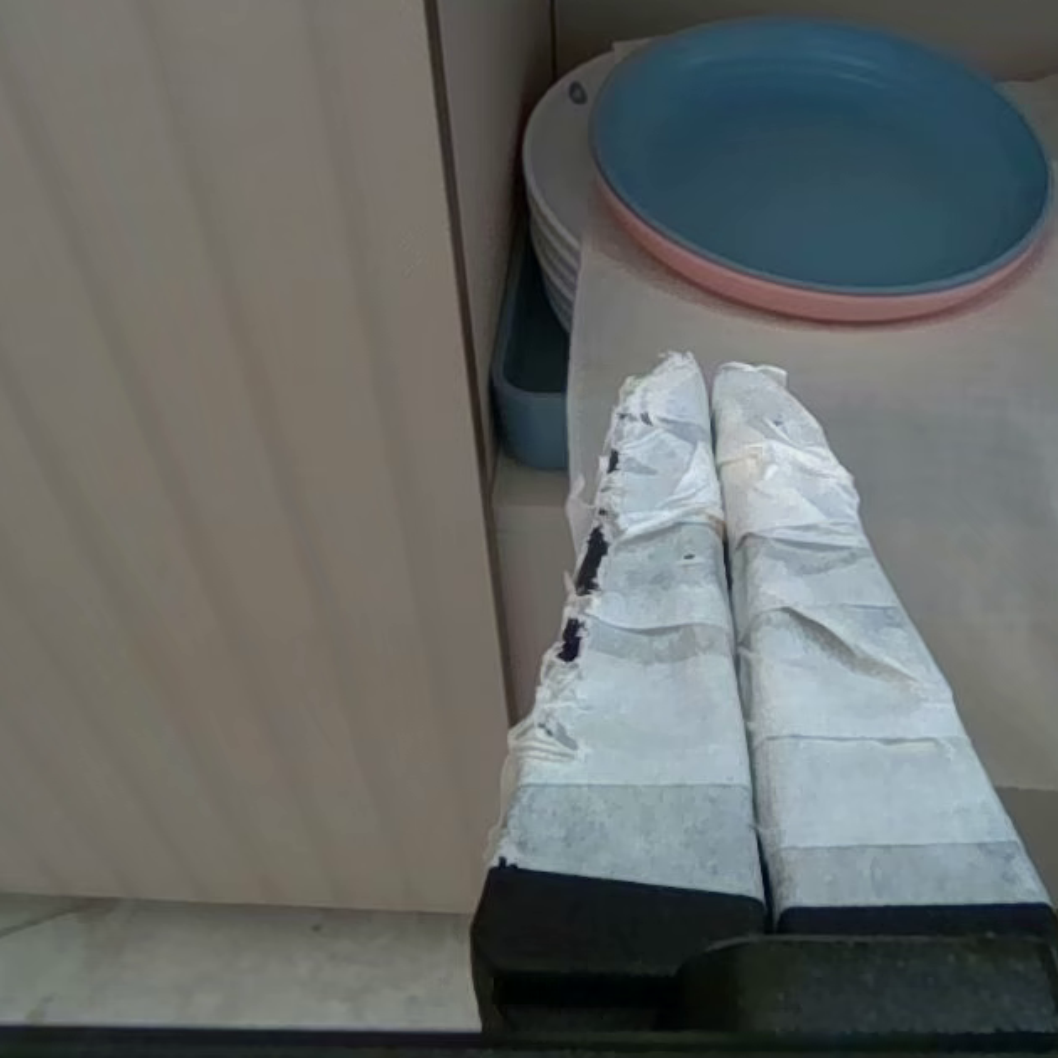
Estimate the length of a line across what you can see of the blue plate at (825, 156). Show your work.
Actual span ≈ 18.9 cm
Endpoints: (594, 107), (1048, 204)
Apparent span = √((1048 - 594)² + (204 - 107)²) = 464 px
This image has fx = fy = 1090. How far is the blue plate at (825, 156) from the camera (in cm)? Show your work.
Depth = focal length · actual span / apparent span = 1090 · 18.9 / 464 = 44.4 cm
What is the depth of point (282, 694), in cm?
48.1
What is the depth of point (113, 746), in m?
0.522
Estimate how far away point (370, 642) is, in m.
0.451
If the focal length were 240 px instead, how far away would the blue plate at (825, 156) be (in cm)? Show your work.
Depth = focal length · actual span / apparent span = 240 · 18.9 / 464 = 9.8 cm
